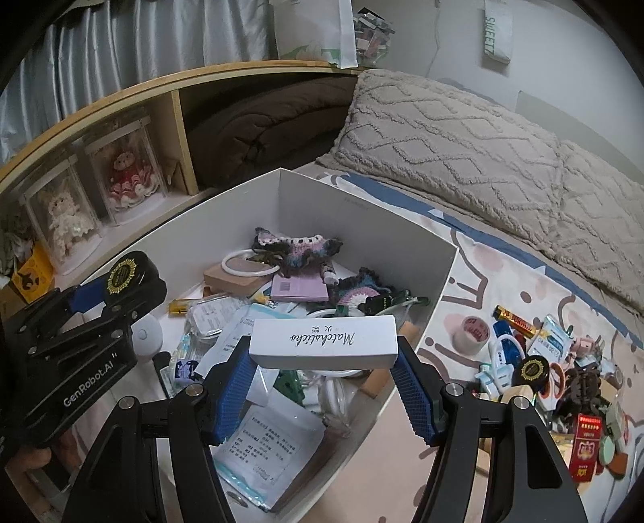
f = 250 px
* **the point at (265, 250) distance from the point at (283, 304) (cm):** 9.8
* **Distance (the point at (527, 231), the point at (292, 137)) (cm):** 62.2
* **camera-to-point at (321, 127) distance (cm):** 58.0
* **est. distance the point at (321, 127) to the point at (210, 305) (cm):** 55.1
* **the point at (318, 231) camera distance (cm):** 35.0
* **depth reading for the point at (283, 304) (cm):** 27.5
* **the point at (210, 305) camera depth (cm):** 26.3
